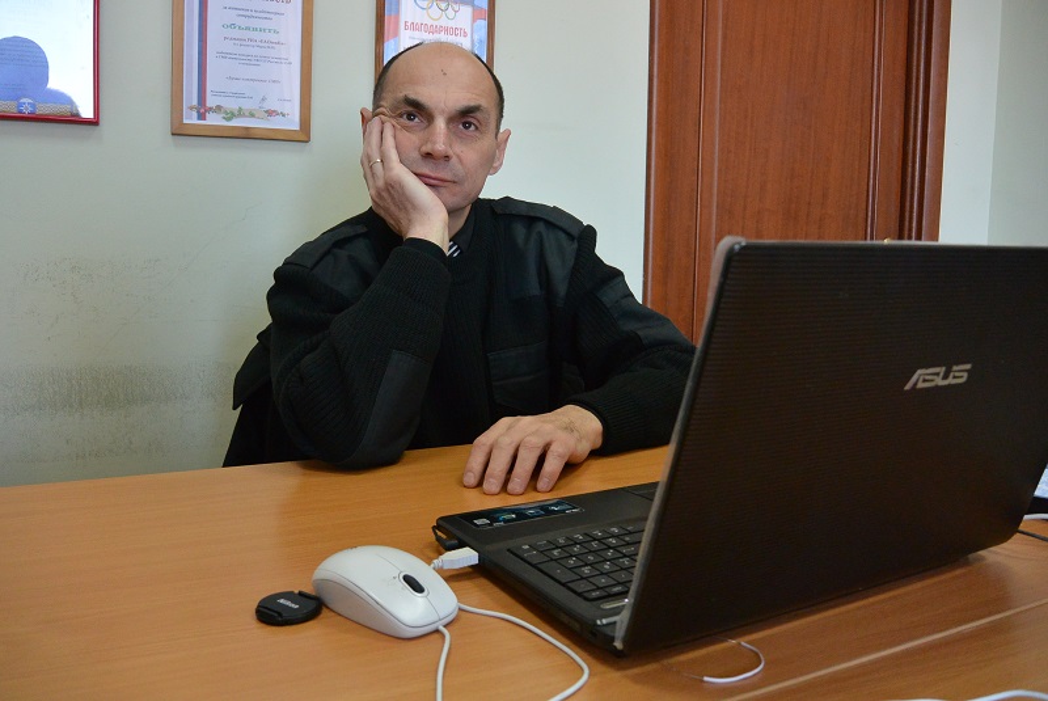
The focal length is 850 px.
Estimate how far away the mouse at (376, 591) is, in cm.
58.2
